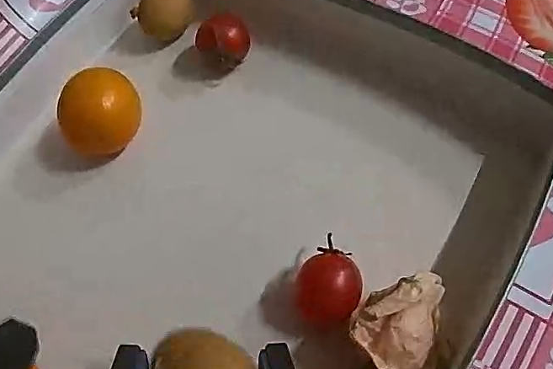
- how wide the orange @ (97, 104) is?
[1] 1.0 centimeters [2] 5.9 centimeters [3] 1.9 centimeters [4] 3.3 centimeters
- [4] 3.3 centimeters
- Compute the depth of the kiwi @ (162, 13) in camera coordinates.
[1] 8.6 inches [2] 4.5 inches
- [1] 8.6 inches
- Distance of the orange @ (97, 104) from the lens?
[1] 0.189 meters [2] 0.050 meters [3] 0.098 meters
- [1] 0.189 meters
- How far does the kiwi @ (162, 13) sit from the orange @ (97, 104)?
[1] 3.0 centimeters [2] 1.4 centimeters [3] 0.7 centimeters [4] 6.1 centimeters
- [4] 6.1 centimeters
